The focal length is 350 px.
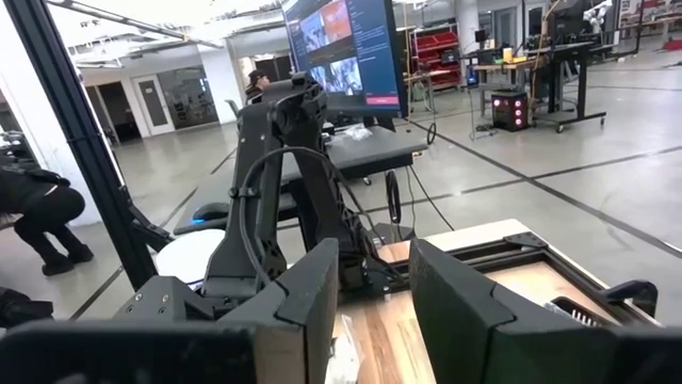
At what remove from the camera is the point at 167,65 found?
4.950 m

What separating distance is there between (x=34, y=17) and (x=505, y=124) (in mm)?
5060

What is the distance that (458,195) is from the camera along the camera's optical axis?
306.9 centimetres

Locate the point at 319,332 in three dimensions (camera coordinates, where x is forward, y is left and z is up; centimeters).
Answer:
(7.4, 0.5, -3.0)

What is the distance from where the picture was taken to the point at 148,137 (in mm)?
5343

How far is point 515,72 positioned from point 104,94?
581.1cm

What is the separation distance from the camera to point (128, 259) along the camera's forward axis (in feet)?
1.890

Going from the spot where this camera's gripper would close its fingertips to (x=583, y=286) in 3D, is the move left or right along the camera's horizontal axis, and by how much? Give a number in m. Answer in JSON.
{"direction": "right", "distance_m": 0.387}

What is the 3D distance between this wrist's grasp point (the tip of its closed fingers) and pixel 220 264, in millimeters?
256

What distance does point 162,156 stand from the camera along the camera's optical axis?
496.6cm

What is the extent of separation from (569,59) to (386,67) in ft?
14.709

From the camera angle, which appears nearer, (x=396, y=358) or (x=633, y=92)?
(x=396, y=358)

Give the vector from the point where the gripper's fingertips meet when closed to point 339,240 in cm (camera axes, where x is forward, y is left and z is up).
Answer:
(48.8, 1.4, -6.3)

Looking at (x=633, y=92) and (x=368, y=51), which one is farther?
(x=633, y=92)

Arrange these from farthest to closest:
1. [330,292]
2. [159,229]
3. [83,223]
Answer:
[83,223] > [159,229] > [330,292]

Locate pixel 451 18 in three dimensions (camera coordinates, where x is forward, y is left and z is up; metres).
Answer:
(5.221, -1.670, 2.647)

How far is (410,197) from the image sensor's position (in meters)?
3.212

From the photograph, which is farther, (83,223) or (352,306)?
(83,223)

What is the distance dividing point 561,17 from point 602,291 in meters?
4.728

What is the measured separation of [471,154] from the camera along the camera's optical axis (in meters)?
4.065

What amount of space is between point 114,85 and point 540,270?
19.238ft

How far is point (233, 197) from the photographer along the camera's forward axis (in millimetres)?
350

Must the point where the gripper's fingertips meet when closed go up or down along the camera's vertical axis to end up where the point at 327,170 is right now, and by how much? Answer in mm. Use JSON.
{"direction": "up", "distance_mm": 53}

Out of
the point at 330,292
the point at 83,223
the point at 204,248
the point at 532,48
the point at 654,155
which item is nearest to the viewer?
the point at 330,292

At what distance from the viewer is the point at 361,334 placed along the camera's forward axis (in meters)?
0.569

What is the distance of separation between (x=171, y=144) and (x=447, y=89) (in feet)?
14.772

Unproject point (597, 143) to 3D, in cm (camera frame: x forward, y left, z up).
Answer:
(364.5, -272.1, 52.8)
